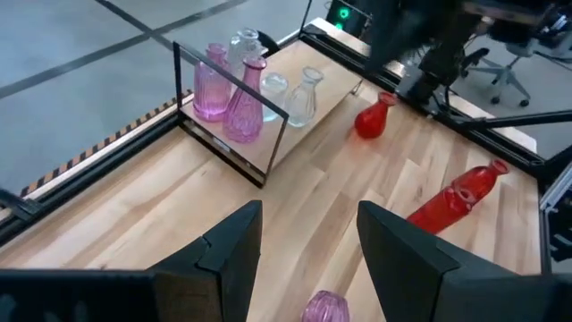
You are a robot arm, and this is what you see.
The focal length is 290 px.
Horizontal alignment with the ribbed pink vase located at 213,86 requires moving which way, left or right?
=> Left.
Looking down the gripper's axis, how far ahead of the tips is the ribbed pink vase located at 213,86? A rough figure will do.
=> 14 in.
